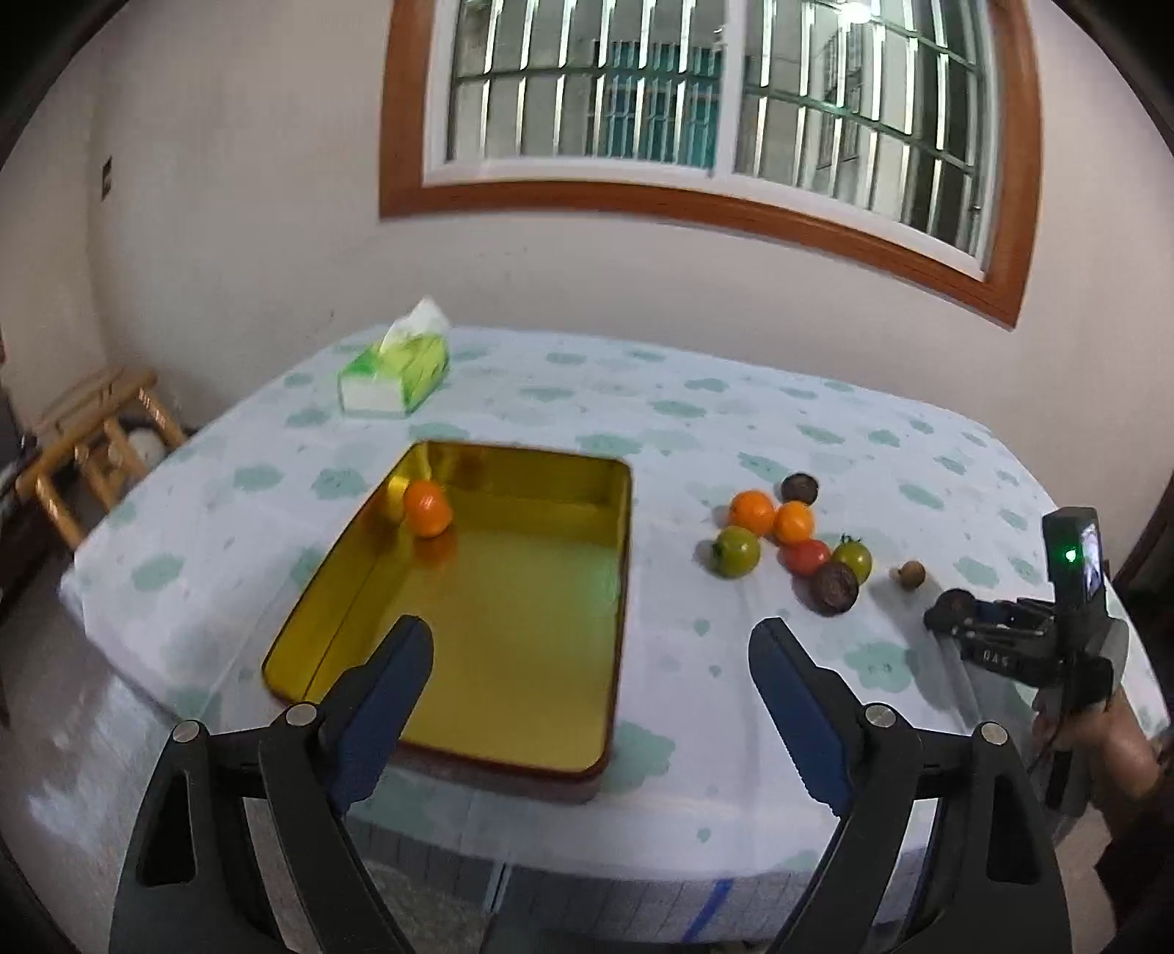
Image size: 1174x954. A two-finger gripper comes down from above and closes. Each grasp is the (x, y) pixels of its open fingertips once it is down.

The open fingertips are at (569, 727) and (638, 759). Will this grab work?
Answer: Yes

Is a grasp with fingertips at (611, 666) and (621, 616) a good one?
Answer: No

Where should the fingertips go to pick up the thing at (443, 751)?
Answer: [[587, 652], [641, 680]]

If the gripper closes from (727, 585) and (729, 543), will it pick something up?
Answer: Yes

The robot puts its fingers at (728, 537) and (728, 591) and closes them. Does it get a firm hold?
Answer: Yes

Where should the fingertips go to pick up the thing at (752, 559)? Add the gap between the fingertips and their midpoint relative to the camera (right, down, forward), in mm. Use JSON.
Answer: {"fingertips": [[693, 548], [770, 568]], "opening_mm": 61, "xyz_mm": [106, 46, 322]}

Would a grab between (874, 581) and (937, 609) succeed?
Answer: No

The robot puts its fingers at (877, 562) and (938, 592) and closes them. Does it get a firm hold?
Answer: Yes

